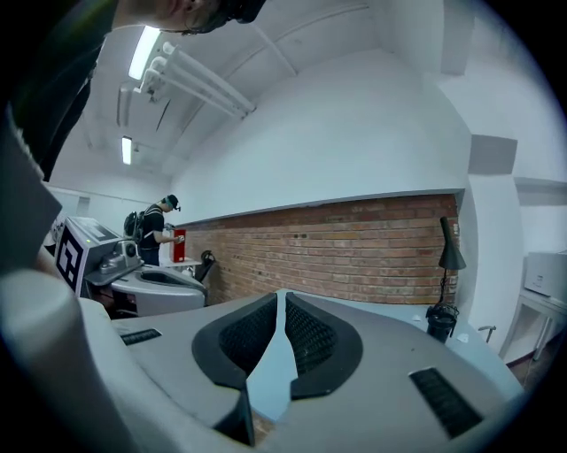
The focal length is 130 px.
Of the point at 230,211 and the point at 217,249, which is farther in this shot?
the point at 217,249

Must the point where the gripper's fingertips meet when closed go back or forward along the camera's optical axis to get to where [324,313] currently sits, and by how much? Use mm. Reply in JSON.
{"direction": "back", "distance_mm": 30}

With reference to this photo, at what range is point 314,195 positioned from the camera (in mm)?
863

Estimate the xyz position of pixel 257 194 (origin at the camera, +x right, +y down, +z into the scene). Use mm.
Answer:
(-220, -290, 1165)

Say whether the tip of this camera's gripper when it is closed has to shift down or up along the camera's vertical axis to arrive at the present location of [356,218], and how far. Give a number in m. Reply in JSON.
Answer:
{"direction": "up", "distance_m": 0.104}

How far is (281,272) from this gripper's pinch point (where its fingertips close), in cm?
106.1

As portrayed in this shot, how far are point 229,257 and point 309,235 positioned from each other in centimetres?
103.7

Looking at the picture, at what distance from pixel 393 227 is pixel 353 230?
253 millimetres

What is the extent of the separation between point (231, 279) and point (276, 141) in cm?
156.2

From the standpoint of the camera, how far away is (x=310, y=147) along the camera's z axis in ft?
2.98

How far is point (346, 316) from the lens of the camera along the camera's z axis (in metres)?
0.07

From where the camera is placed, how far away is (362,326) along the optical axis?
5.7cm

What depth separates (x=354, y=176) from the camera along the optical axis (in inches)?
28.33

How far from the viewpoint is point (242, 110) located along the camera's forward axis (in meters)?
1.41

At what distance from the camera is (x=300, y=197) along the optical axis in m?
0.92

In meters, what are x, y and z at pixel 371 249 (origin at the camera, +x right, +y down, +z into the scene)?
(0.564, 0.147, 0.750)

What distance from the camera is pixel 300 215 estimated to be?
3.473ft

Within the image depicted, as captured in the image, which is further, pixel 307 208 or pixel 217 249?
pixel 217 249

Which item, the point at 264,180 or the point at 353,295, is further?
the point at 264,180

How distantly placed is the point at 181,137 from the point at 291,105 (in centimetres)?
244.4

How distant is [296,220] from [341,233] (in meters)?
0.37

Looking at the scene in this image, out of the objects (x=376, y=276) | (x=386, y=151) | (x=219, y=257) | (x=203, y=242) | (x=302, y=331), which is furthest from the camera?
(x=203, y=242)

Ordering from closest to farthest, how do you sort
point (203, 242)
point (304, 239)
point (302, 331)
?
1. point (302, 331)
2. point (304, 239)
3. point (203, 242)

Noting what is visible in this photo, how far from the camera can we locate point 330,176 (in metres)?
0.81

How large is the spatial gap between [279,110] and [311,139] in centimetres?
64.7

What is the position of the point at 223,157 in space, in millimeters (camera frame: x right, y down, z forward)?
(-793, -950, 1625)

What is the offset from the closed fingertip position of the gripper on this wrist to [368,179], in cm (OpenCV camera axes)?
(50.8, -32.8, 56.7)
